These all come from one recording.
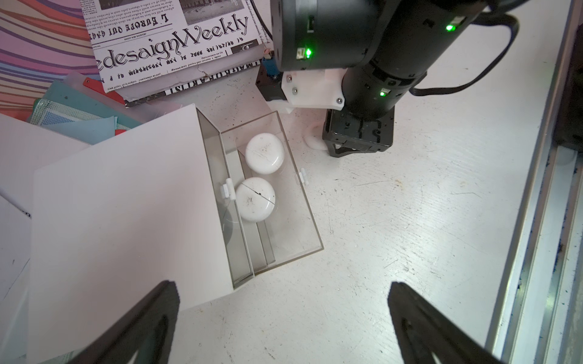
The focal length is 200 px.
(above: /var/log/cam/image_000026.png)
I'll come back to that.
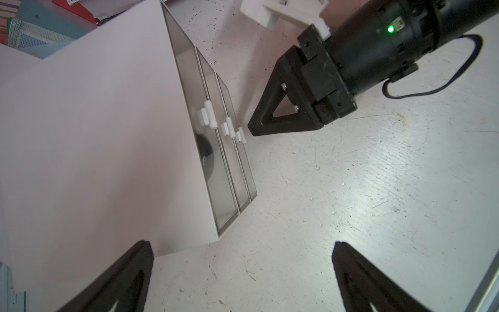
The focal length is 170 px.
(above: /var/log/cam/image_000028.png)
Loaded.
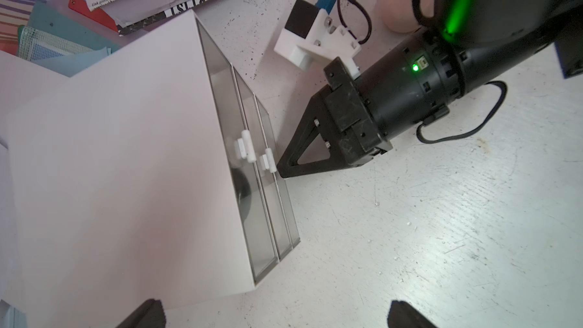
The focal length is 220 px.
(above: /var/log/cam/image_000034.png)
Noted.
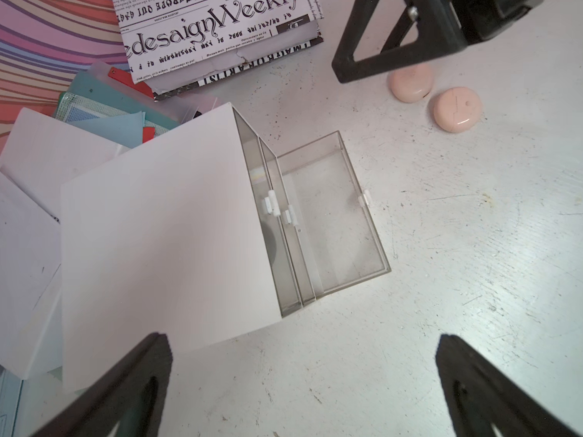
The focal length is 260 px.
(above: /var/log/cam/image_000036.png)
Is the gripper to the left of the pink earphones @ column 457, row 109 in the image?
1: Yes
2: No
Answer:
1
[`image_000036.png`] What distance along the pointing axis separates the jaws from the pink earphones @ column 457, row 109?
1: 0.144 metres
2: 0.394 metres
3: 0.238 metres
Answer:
3
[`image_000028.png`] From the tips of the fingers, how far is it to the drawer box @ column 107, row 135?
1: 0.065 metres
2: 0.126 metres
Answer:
2
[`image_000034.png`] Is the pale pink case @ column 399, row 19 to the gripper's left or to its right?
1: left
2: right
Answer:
2
